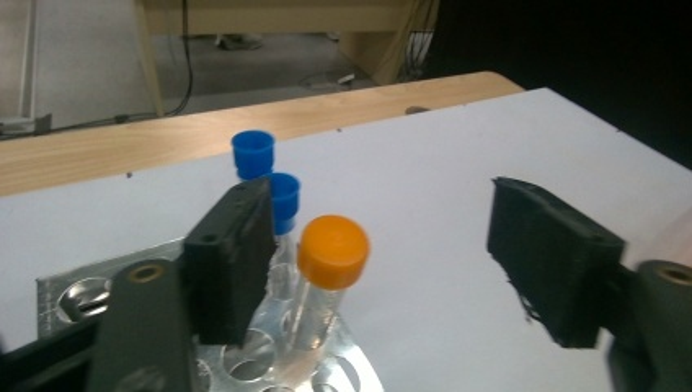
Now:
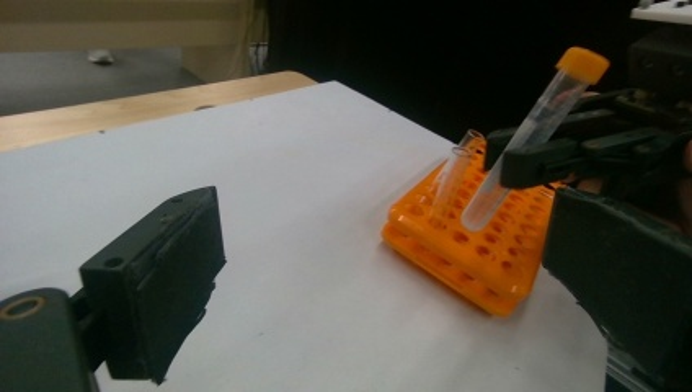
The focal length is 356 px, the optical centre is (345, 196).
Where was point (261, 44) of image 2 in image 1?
[424, 31]
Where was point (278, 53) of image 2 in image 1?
[444, 42]
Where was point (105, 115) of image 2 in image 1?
[329, 109]
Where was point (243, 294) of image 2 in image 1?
[509, 348]
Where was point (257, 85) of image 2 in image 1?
[459, 87]
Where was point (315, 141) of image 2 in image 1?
[542, 162]
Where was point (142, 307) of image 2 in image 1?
on the gripper
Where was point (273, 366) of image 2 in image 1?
out of view
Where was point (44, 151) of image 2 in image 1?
[298, 146]
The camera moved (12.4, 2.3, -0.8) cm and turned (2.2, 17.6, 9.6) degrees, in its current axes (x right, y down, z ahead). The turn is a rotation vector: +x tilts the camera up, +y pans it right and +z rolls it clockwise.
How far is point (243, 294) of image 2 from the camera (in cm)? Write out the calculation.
Same point in image 1: (509, 348)
Lens distortion: small
With the camera's turn undone = (509, 348) rotated by (-2.2, -17.6, -9.6) degrees = (413, 331)
Parallax in x = 413 − 243 = 170 px
Pixels from centre = 413 − 345 = 68 px
Depth = (focal length × move right − pixels from centre × move ahead) / parallax = (356 × 12.4 − 68 × (-0.8)) / 170 = (4414.4 − (-54.4)) / 170 = 4468.8 / 170 = 26.3 cm
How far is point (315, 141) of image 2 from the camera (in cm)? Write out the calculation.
Same point in image 1: (542, 162)
Lens distortion: small
With the camera's turn undone = (542, 162) rotated by (-2.2, -17.6, -9.6) degrees = (410, 158)
Parallax in x = 410 − 315 = 95 px
Pixels from centre = 410 − 345 = 65 px
Depth = (focal length × move right − pixels from centre × move ahead) / parallax = (356 × 12.4 − 65 × (-0.8)) / 95 = (4414.4 − (-52)) / 95 = 4466.4 / 95 = 47.0 cm
